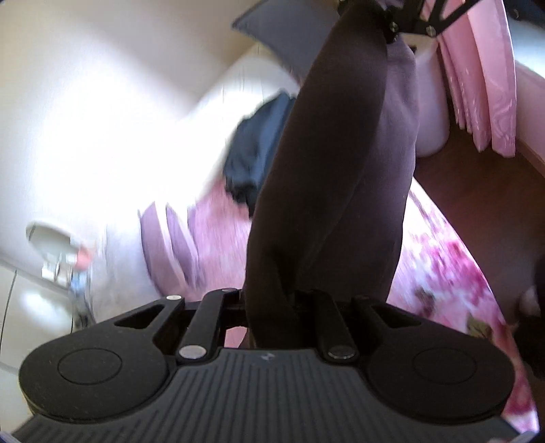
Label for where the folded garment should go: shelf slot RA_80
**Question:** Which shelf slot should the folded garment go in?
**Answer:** The folded garment should go in shelf slot RA_80.

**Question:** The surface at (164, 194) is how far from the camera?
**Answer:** ~107.6 cm

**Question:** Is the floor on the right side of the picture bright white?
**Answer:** No, the floor on the right is dark brown.

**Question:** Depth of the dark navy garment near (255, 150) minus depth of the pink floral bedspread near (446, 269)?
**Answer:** ~27.2 cm

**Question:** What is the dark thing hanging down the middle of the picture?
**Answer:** It is a piece of dark cloth, which looks like a garment.

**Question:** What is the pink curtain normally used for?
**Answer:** It is normally used to cover a window or opening for privacy or to block light.

